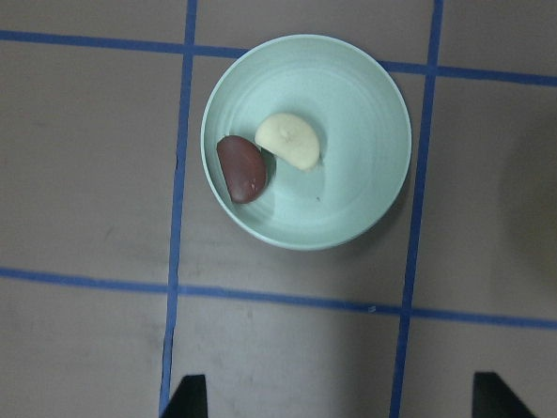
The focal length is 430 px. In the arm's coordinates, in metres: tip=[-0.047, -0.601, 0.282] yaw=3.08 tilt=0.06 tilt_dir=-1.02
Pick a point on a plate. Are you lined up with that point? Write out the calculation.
Plate: at (314, 77)
Where the gripper would land: (324, 266)
Error right in the picture: about -0.010 m
Error up in the picture: about 0.189 m
Picture right, in the arm's axes = (cos(yaw), sin(yaw)) = (cos(3.08), sin(3.08)) = (-0.998, 0.062)
Picture up, in the arm's axes = (-sin(yaw), cos(yaw)) = (-0.062, -0.998)
Move = error right * picture right + error up * picture up = -0.010 * (-0.998, 0.062) + 0.189 * (-0.062, -0.998) = (-0.002, -0.189) m
Goal = tip + move = (-0.047, -0.601) + (-0.002, -0.189) = (-0.049, -0.790) m
Length of the move = sqrt((-0.002)^2 + (-0.189)^2) = 0.189 m
Lined up (within 0.02 m)? 0.189 >= 0.02, so no
